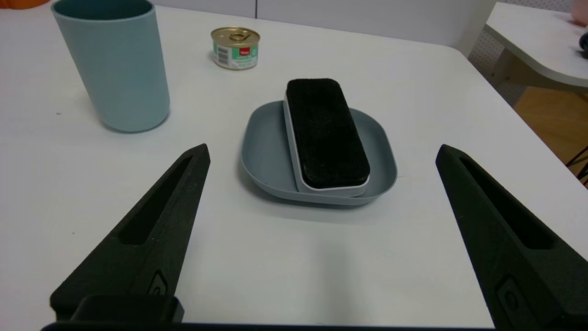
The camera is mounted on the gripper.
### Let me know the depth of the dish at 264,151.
289mm

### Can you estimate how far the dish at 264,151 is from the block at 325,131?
67mm

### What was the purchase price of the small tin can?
The photo cannot show this.

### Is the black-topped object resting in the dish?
Yes, it is.

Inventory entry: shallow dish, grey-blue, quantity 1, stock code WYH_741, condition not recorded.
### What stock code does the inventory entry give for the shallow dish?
The stock code given is WYH_741.

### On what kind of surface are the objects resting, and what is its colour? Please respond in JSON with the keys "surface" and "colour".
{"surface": "table", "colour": "white"}

